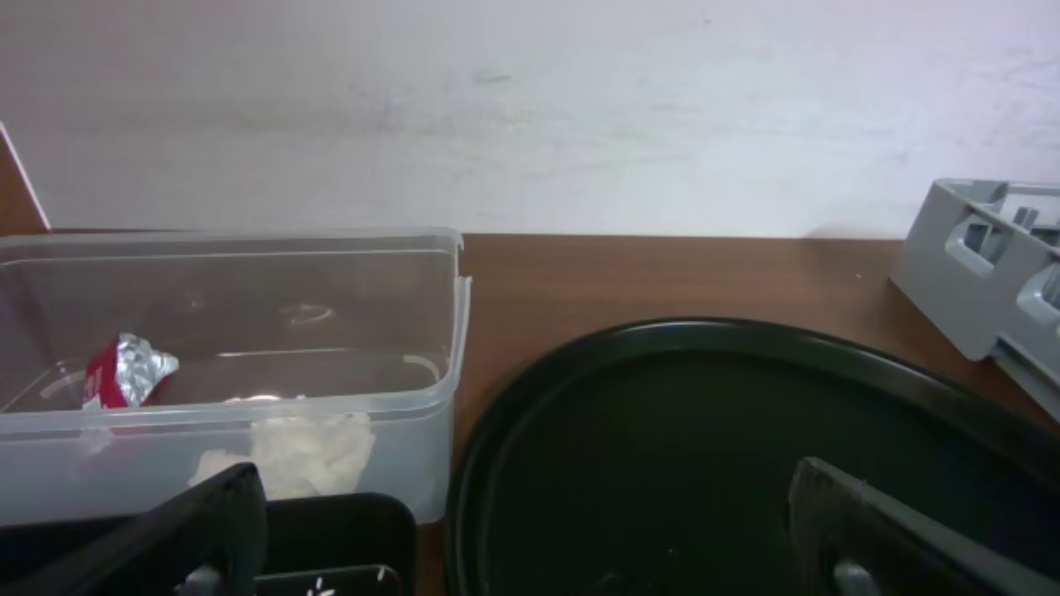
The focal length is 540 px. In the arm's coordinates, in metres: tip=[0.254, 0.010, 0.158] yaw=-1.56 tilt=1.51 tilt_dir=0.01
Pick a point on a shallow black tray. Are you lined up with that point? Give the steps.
Shallow black tray: at (641, 441)
Spot straight below the gripper: below the image
Error right in the image ≈ 0.070 m
Error up in the image ≈ 0.186 m
Image right, in the arm's axes = (cos(yaw), sin(yaw)) = (cos(-1.56), sin(-1.56)) = (0.011, -1.000)
Image up, in the arm's axes = (-sin(yaw), cos(yaw)) = (1.000, 0.011)
Move = error right * image right + error up * image up = 0.070 * (0.011, -1.000) + 0.186 * (1.000, 0.011) = (0.187, -0.068) m
New position = tip + move = (0.254, 0.010) + (0.187, -0.068) = (0.441, -0.058) m
Distance to move = sqrt(0.187^2 + (-0.068)^2) = 0.199 m
Lined up (within 0.02 m)? 0.199 >= 0.02, so no
